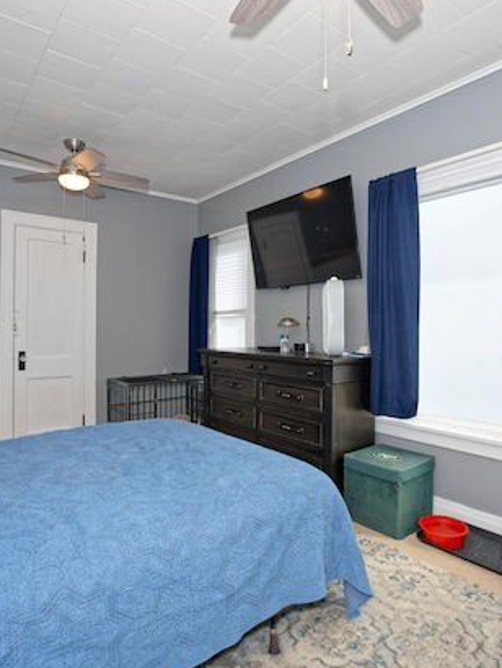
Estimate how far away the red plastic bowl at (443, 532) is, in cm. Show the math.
Opposite edges: (417, 521), (465, 540)
Real size ≈ 31.2 cm
Size in pixels = √((465 - 417)² + (540 - 521)²) = 52 px
Focal length ≈ 440 px
Depth = focal length × real size / size in pixels = 440 × 31.2 / 52 = 264.0 cm
